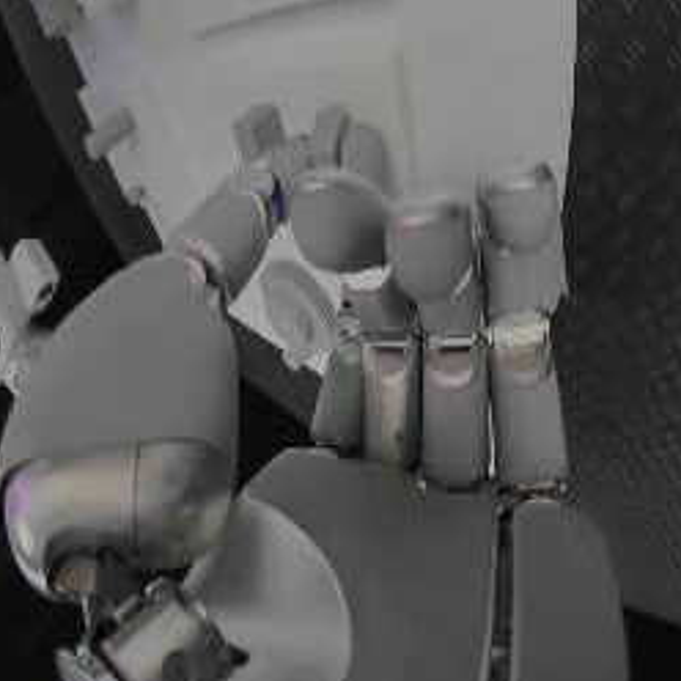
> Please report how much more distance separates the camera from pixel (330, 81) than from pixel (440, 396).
Roughly 2 centimetres.
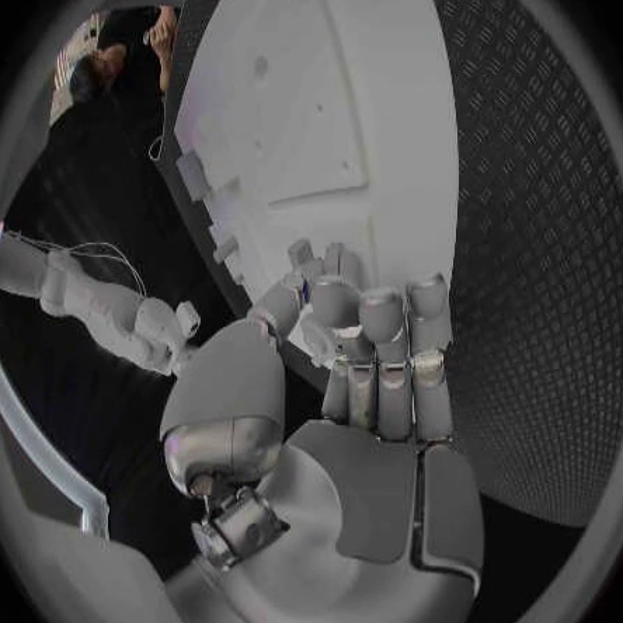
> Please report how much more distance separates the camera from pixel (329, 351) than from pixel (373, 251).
Roughly 12 centimetres.
